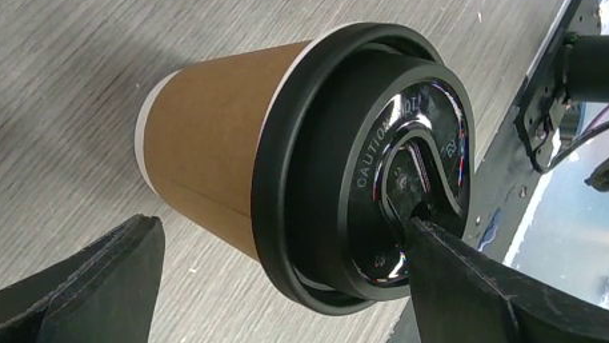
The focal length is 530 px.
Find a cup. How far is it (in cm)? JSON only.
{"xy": [303, 151], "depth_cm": 13.2}
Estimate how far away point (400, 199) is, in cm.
15.2
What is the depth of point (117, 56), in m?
0.20
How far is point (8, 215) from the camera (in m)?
0.18
